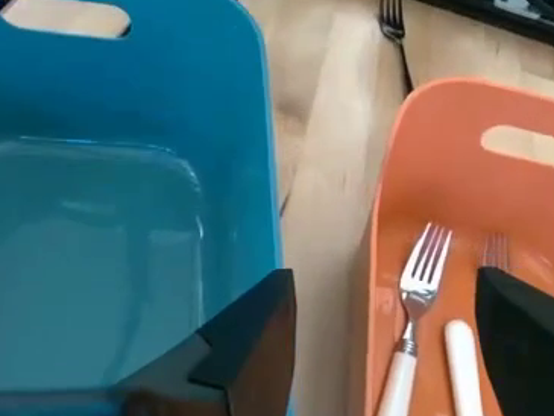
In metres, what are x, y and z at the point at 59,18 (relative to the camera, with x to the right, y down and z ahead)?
(-0.156, -0.137, 0.378)

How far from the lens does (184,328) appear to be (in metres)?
0.267

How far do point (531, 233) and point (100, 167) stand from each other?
278mm

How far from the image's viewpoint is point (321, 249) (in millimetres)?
311

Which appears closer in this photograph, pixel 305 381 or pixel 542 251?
pixel 305 381

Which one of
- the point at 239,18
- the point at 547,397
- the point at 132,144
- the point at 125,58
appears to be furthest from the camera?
the point at 132,144

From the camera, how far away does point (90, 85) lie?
28.5 centimetres

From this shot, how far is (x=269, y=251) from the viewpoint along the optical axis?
17.7cm

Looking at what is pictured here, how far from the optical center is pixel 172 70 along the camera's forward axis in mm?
274

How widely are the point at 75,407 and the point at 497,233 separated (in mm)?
327

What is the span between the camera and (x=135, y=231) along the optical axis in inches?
11.50

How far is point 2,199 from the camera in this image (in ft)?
0.951

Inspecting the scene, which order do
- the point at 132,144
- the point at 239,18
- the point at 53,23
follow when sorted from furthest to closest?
the point at 53,23, the point at 132,144, the point at 239,18

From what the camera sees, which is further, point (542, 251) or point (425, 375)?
point (542, 251)

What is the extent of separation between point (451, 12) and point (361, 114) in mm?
190

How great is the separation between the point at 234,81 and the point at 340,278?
13.2cm

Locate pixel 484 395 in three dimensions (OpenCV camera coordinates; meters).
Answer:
(0.119, 0.107, 0.269)

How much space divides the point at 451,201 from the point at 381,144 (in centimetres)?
8.3

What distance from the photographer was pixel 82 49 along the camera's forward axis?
268 mm

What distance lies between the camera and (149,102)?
0.293 m

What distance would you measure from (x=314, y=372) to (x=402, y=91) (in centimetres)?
24.6

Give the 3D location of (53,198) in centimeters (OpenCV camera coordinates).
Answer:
(-12.5, -0.6, 29.5)

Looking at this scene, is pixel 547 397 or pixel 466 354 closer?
pixel 547 397
